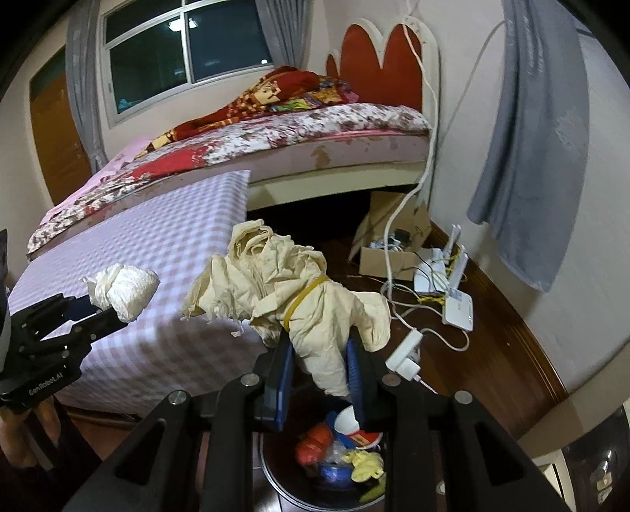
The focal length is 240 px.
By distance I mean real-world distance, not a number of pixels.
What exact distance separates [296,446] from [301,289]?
44.8 cm

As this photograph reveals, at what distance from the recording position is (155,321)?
227 mm

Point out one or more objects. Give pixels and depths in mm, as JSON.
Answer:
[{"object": "bin", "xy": [335, 473], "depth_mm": 337}, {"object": "bed", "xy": [299, 134], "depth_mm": 661}, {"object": "dark wooden floor", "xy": [488, 327], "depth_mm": 639}, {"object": "cardboard box", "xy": [374, 263], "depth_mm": 823}, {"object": "rumpled red blanket", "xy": [272, 95], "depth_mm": 1135}]

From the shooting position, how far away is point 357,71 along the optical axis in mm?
1042

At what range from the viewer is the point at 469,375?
0.539 metres

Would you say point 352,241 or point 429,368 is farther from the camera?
point 352,241

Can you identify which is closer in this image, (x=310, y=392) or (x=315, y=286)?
(x=315, y=286)

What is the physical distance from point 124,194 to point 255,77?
1.655 m

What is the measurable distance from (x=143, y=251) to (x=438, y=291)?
822 mm

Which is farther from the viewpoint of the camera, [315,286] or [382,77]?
[382,77]

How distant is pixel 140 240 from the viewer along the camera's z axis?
0.393 meters

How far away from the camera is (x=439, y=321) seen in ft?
2.253

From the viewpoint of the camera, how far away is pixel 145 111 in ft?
4.458

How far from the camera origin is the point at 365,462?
34.6 cm

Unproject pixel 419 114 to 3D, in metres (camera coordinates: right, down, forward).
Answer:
(0.365, -0.562, 0.678)

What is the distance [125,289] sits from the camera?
0.428 feet

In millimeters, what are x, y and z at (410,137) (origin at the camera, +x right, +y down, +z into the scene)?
(334, -480, 722)

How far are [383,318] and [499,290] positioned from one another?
79.0cm
